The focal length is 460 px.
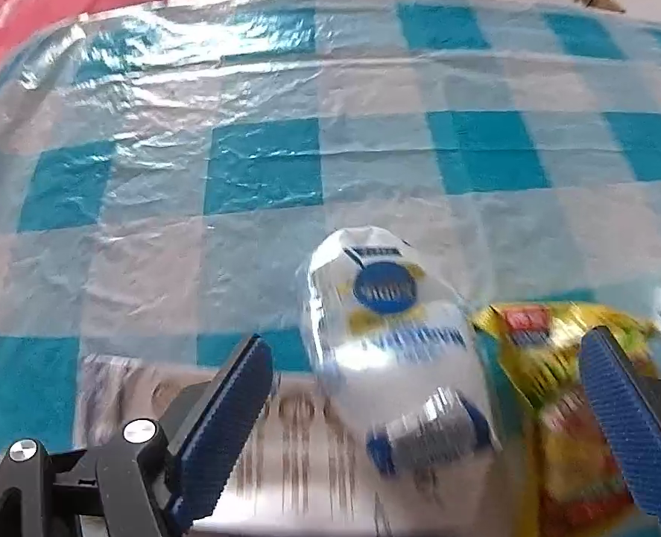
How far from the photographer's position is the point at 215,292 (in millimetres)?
187

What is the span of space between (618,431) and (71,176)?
0.259 meters

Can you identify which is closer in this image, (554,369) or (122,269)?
(554,369)

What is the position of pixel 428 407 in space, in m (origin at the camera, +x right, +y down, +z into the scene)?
(0.024, 0.037, 0.114)

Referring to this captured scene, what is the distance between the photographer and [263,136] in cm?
22.4

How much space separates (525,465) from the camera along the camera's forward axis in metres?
0.149

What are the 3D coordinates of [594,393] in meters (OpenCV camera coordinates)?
(0.060, 0.031, 0.092)

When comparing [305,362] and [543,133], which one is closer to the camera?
[305,362]

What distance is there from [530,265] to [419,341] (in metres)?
0.089

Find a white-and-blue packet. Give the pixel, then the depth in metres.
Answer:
(390, 354), 0.126 metres

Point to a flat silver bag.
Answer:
(282, 474)

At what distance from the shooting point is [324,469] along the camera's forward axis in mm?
131

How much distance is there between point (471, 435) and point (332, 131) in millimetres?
165

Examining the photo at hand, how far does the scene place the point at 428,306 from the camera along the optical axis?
0.143 metres

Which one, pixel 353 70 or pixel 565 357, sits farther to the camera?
pixel 353 70

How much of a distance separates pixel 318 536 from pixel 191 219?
0.471ft

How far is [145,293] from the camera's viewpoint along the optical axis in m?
0.188

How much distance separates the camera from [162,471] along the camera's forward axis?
0.244 ft

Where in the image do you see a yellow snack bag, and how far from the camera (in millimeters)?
[566,444], 133 millimeters

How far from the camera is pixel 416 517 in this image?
121 millimetres

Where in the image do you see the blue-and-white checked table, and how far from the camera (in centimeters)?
(253,175), 21.4 centimeters
